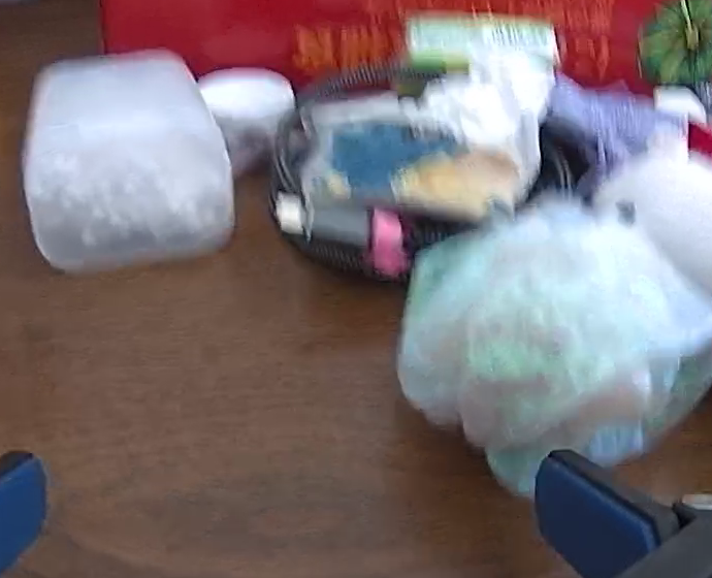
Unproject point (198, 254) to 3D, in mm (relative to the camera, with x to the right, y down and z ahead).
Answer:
(-52, -11, 251)

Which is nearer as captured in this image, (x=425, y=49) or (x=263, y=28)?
(x=425, y=49)

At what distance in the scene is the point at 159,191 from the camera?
237 mm

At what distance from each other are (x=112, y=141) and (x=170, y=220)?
31 mm

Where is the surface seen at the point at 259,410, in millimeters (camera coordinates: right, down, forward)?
(-25, 32, 198)

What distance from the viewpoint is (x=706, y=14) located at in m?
0.356

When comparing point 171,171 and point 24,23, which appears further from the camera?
point 24,23

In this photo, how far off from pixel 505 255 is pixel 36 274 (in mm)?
156

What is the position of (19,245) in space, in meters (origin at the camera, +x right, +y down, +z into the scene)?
(-0.116, -0.015, 0.250)

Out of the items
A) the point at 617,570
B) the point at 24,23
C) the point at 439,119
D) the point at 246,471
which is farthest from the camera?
the point at 24,23

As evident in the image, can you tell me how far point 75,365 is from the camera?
20.6 centimetres

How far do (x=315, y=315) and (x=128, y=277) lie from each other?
62 mm

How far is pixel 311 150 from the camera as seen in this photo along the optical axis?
0.260 metres

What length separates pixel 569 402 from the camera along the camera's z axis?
148 mm

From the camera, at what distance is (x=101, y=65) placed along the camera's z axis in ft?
0.908

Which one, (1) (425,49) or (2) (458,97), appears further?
(1) (425,49)

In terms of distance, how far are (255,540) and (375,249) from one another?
0.095 m

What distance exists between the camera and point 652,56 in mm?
367

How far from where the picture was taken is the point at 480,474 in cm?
18.6

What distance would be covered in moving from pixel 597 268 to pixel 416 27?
0.191 m

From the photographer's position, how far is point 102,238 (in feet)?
0.776

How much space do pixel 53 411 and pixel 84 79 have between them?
13.5cm

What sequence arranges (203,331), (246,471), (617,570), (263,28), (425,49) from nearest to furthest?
(617,570) → (246,471) → (203,331) → (425,49) → (263,28)
